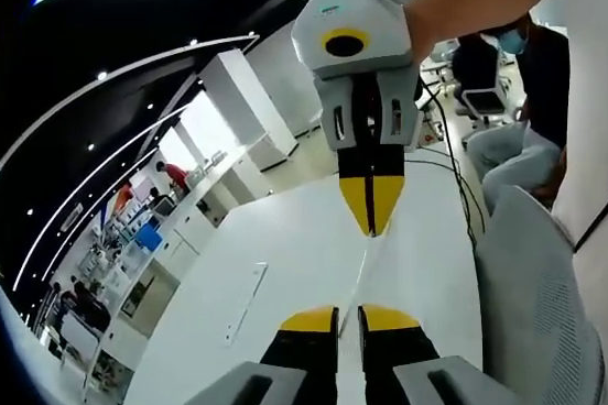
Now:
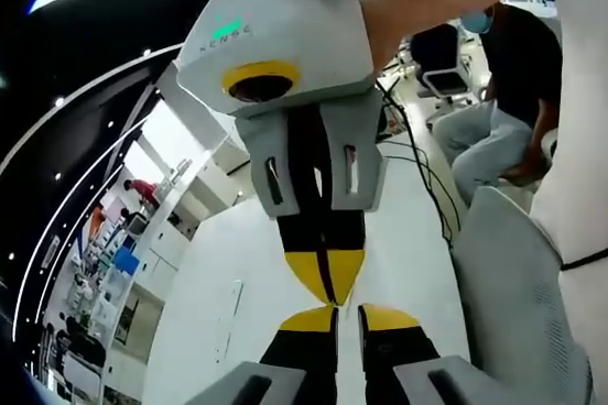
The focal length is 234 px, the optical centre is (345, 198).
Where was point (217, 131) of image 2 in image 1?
[256, 128]
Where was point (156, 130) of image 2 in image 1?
[195, 119]
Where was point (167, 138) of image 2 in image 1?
[205, 128]
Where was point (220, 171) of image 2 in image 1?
[255, 166]
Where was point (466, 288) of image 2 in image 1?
[485, 286]
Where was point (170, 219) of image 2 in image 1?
[198, 205]
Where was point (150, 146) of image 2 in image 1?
[186, 134]
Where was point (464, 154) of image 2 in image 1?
[494, 170]
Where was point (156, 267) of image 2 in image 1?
[178, 249]
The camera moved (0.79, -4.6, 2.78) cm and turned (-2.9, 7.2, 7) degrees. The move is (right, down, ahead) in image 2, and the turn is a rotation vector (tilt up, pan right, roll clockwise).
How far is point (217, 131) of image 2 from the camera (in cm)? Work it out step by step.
Same point in image 1: (256, 128)
Lens distortion: too large to triangulate
Depth ≈ 364.3 cm
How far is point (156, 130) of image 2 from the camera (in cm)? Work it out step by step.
Same point in image 1: (195, 119)
Lens distortion: too large to triangulate
Depth ≈ 392.9 cm
